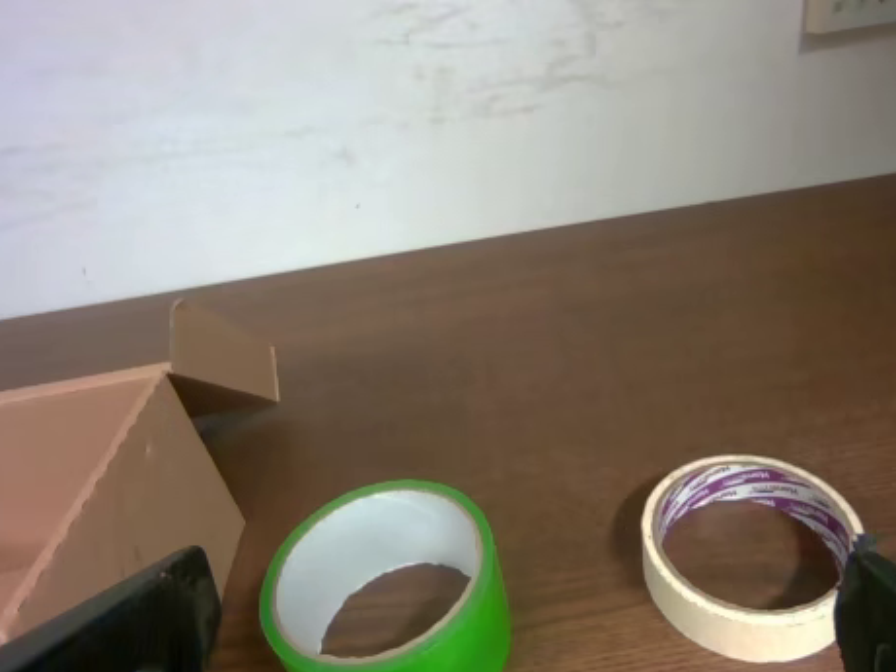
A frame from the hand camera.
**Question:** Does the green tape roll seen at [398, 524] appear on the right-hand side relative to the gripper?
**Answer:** No.

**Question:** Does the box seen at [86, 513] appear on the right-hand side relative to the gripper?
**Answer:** No.

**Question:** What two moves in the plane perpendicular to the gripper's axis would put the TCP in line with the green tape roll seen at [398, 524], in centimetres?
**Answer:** Left by 5.8cm and down by 11.6cm.

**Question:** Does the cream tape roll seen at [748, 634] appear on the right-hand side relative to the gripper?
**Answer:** Yes.

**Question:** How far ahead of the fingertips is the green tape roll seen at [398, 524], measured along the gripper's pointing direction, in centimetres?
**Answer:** 15.1cm.

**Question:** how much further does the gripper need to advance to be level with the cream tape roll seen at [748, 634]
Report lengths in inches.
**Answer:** 3.8in.

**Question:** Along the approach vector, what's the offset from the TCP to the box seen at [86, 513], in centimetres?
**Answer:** 9.8cm.

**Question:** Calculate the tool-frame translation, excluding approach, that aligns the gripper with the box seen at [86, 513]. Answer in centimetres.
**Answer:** Left by 15.0cm and down by 6.8cm.

